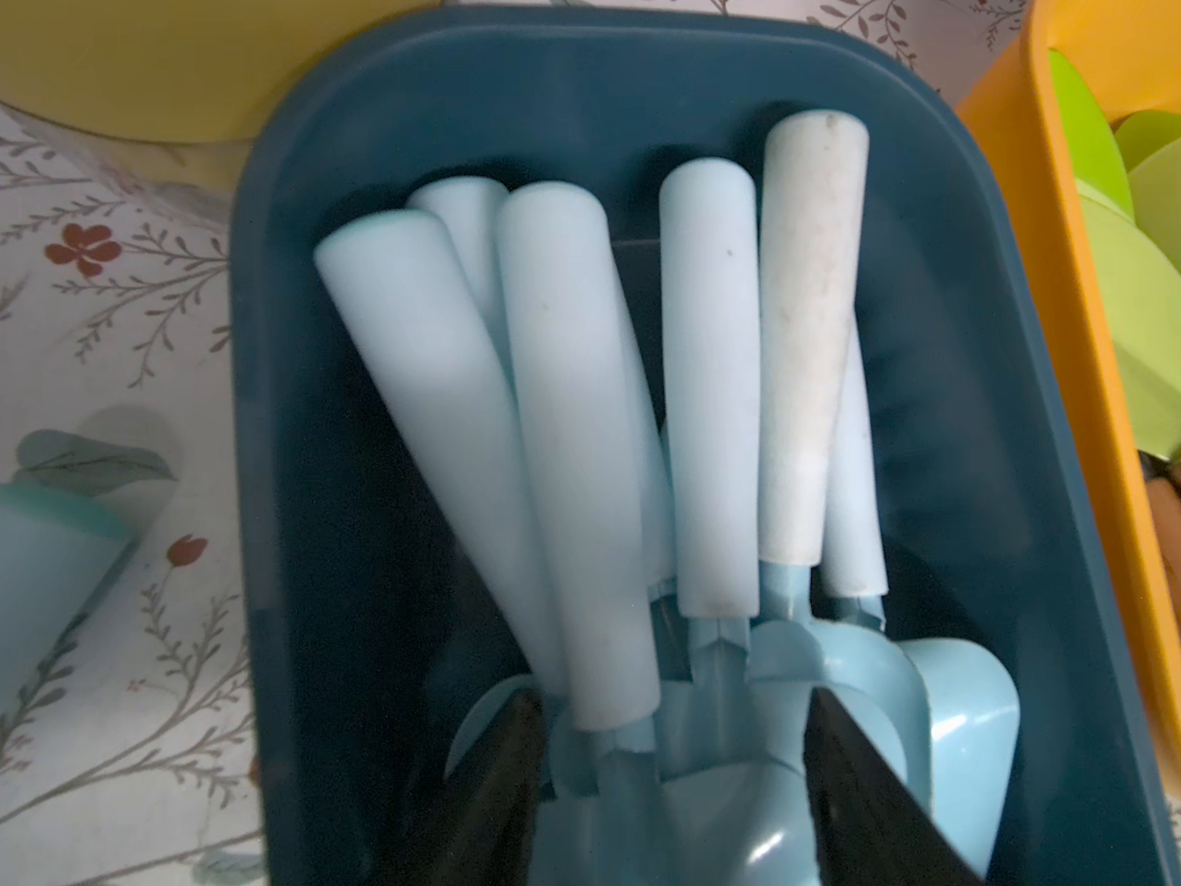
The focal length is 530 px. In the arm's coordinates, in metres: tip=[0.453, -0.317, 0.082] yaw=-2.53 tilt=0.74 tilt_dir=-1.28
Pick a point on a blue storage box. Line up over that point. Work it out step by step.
Blue storage box: at (584, 96)
Spot straight below the gripper: (660, 703)
Gap right in the picture ≈ -0.018 m
Gap up in the picture ≈ 0.124 m
Picture right, in the arm's axes = (cos(yaw), sin(yaw)) = (cos(-2.53), sin(-2.53)) = (-0.819, -0.574)
Picture up, in the arm's axes = (-sin(yaw), cos(yaw)) = (0.574, -0.819)
Move = gap right × picture right + gap up × picture up = -0.018 × (-0.819, -0.574) + 0.124 × (0.574, -0.819) = (0.086, -0.091) m
New position = tip + move = (0.453, -0.317) + (0.086, -0.091) = (0.539, -0.408) m
Distance to move = √(0.086² + (-0.091)²) = 0.125 m
Already lined up (within 0.02 m)? 0.125 ≥ 0.02, so no
